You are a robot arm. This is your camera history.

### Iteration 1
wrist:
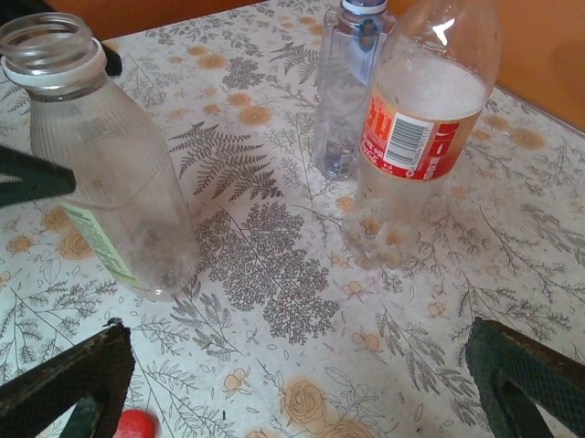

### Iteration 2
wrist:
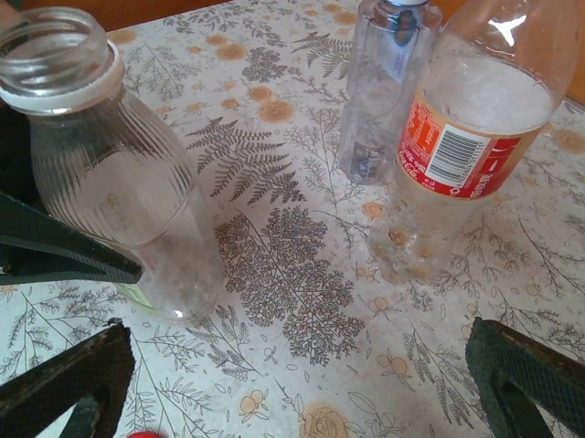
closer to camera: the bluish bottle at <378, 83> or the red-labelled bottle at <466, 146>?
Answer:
the red-labelled bottle
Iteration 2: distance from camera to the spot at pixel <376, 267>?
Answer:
297 millimeters
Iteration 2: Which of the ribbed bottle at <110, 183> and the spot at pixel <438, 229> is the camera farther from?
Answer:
the spot at pixel <438, 229>
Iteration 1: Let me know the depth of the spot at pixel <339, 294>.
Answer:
295 millimeters
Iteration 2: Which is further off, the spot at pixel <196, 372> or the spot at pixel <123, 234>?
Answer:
the spot at pixel <196, 372>
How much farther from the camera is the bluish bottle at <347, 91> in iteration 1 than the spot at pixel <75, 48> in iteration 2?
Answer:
169 millimeters
